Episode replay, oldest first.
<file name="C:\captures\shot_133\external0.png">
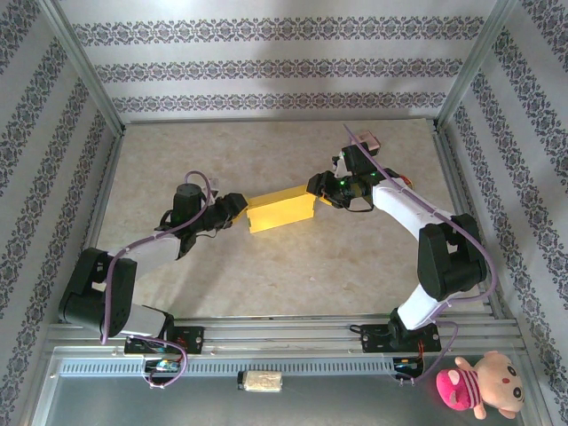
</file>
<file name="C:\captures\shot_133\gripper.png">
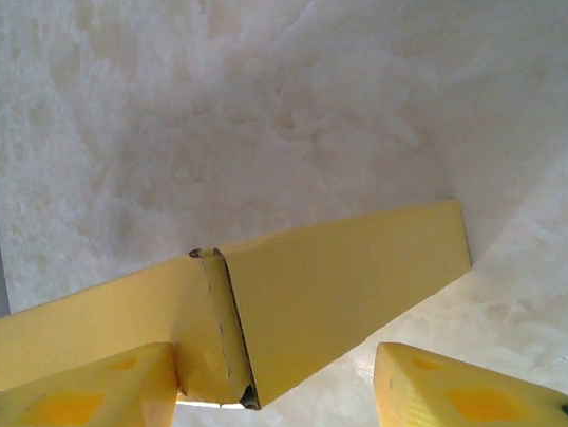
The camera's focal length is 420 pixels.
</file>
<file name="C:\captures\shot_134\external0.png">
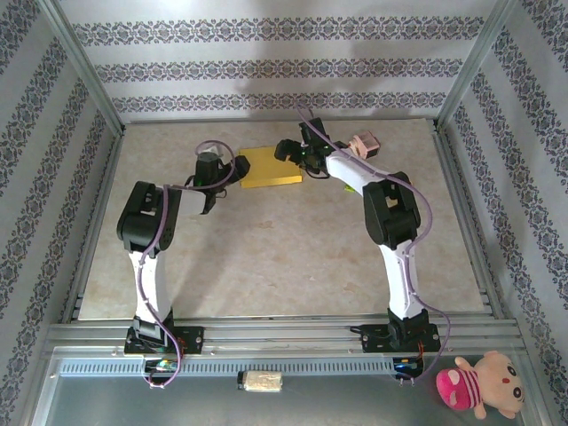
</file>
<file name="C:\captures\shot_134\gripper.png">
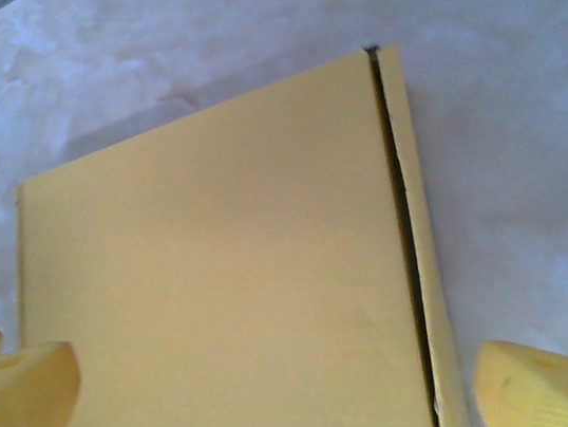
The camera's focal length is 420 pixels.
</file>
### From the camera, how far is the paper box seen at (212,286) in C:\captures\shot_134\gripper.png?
150 millimeters.

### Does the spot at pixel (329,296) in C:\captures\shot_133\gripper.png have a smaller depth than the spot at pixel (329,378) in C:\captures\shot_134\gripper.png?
Yep.

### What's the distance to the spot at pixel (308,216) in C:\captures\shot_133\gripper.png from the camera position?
230 millimeters.

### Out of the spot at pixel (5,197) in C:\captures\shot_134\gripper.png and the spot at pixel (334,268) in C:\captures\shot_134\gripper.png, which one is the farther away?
The spot at pixel (5,197) in C:\captures\shot_134\gripper.png.

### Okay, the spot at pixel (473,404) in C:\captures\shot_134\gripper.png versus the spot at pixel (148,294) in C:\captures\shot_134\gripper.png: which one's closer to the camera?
The spot at pixel (473,404) in C:\captures\shot_134\gripper.png.

